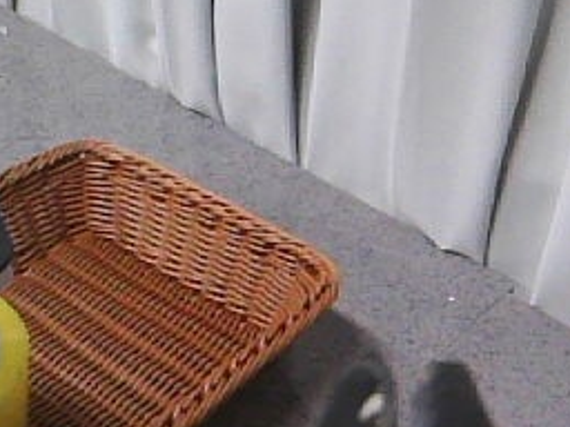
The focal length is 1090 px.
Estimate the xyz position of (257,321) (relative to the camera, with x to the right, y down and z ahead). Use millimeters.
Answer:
(-17, 69, 706)

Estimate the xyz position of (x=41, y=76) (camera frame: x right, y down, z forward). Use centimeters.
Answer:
(-21.0, -11.9, 96.7)

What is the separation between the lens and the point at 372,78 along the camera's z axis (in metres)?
0.77

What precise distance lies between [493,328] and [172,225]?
0.744 ft

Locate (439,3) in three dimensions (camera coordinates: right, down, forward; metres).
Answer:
(0.100, -0.136, 0.692)

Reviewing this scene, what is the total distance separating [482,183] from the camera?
0.75m

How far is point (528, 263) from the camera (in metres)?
0.77

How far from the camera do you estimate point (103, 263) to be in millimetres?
748

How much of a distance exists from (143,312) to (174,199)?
77 mm

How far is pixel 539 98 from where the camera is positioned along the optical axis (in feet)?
2.33

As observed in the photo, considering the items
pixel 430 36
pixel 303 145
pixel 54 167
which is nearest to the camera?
pixel 430 36

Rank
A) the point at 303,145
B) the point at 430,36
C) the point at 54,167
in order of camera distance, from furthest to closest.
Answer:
the point at 303,145
the point at 54,167
the point at 430,36

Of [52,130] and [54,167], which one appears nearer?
[54,167]

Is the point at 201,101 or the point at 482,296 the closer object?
the point at 482,296

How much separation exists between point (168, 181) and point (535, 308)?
0.880 ft

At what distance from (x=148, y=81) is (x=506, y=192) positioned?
1.176 feet

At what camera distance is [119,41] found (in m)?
0.97

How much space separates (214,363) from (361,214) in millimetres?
203

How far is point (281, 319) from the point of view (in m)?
0.63

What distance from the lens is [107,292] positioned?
0.73 metres

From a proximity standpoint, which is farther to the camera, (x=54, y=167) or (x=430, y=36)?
(x=54, y=167)

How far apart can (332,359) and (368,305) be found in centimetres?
5.9

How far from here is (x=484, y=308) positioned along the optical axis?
75.3cm
